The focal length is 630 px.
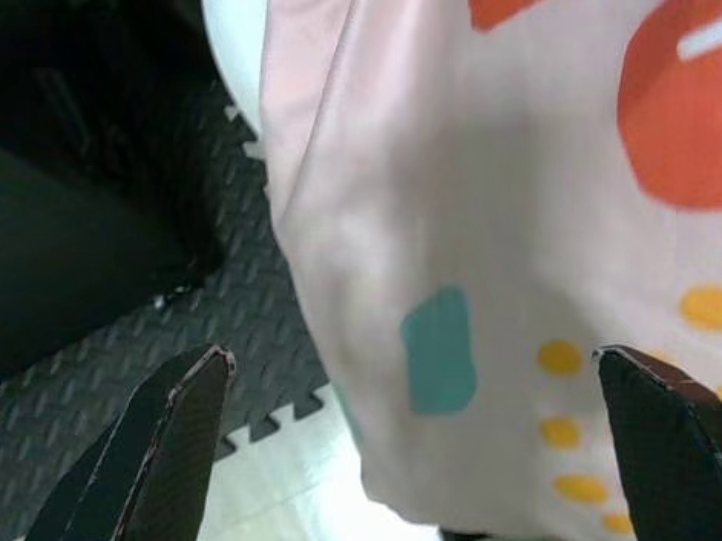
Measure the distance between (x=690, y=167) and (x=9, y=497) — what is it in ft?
2.37

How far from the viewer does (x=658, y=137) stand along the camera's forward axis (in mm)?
143

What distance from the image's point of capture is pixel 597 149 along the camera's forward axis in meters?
0.16

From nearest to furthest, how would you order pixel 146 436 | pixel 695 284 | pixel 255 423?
pixel 146 436 → pixel 695 284 → pixel 255 423

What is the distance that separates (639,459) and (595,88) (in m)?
0.10

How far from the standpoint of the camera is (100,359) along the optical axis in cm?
65.9

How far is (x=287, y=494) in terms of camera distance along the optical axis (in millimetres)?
655

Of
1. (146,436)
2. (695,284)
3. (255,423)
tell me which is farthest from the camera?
(255,423)

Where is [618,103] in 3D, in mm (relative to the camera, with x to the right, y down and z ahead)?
(63, -41, 153)

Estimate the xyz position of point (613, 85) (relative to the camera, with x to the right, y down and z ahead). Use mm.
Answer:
(63, -46, 156)

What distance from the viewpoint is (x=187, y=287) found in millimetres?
669

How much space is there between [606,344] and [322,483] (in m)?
0.54

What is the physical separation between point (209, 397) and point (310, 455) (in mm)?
582

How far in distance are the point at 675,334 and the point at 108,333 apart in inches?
24.41

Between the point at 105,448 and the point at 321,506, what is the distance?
613 mm

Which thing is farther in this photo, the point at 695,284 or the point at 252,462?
the point at 252,462

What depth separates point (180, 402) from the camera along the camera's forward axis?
0.09m

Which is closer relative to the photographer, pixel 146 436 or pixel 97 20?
pixel 146 436

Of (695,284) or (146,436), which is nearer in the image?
(146,436)

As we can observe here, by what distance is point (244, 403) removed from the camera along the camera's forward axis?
655 mm

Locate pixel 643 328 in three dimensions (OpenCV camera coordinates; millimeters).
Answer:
(70, 14, 153)

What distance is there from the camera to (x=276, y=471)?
2.147 ft

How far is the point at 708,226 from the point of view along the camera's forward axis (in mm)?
137
